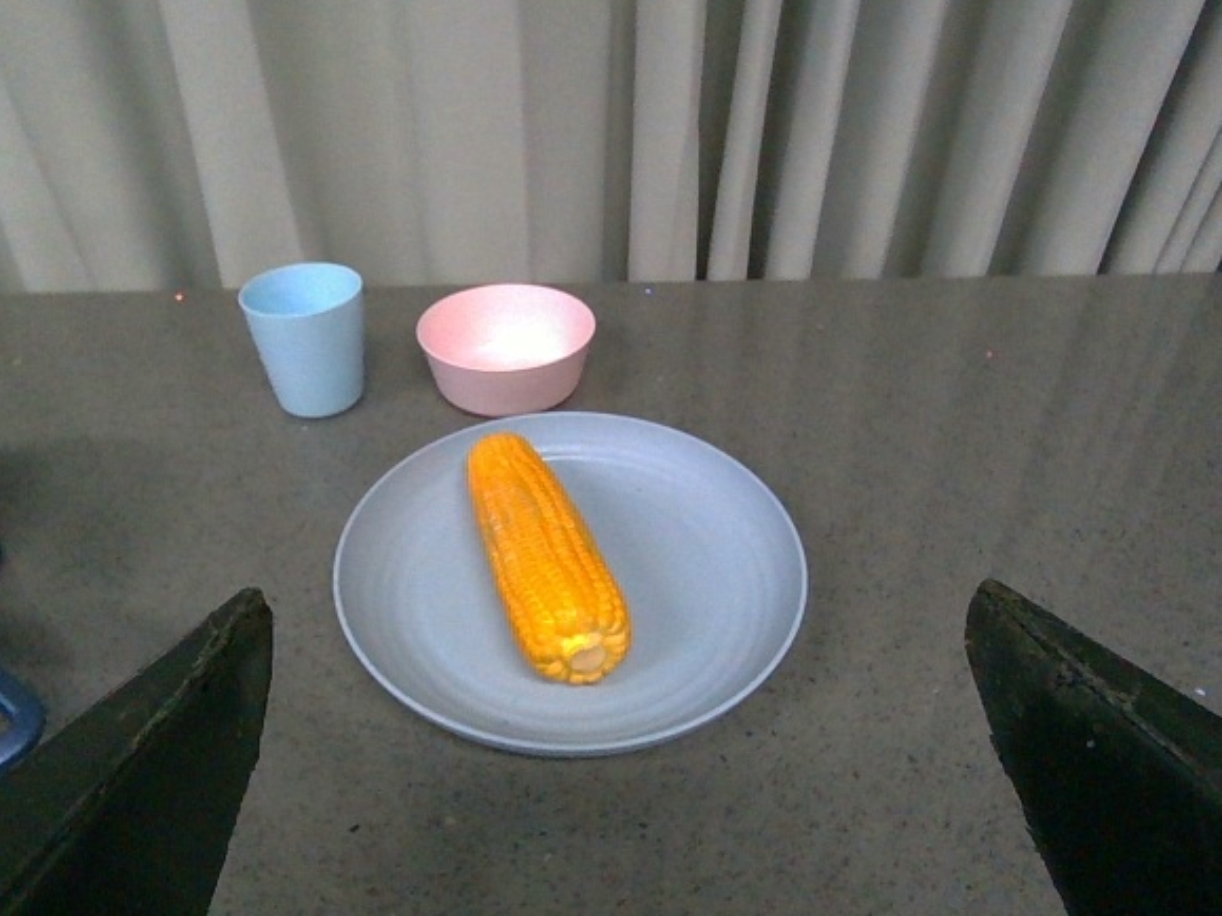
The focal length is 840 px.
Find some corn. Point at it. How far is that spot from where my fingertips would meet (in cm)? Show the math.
Where the fingertips would meet: at (613, 608), depth ≈ 10.0 cm
Corn: at (562, 600), depth ≈ 35.1 cm
Forward = object depth − fingertip depth = 35.1 − 10.0 = 25.1 cm
Right of the fingertips ≈ -0.2 cm
Down from the fingertips ≈ 5.3 cm
Total distance = √(forward² + right² + down²) = √(25.1² + (-0.2)² + 5.3²) = 25.7 cm
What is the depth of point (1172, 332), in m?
0.65
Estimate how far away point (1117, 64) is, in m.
0.62
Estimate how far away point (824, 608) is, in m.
0.41
